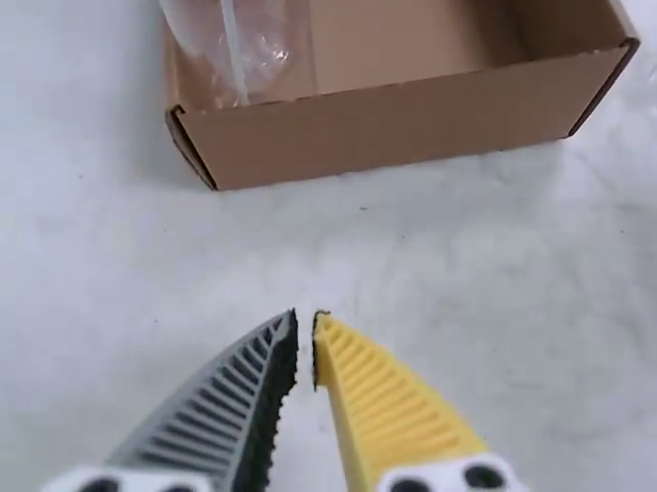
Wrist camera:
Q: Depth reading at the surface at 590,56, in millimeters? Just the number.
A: 150
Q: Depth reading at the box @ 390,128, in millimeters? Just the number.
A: 166
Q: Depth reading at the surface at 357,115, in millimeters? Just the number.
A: 156
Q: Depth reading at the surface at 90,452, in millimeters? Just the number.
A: 155
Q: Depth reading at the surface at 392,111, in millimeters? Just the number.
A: 157
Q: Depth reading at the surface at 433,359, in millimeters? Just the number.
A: 162
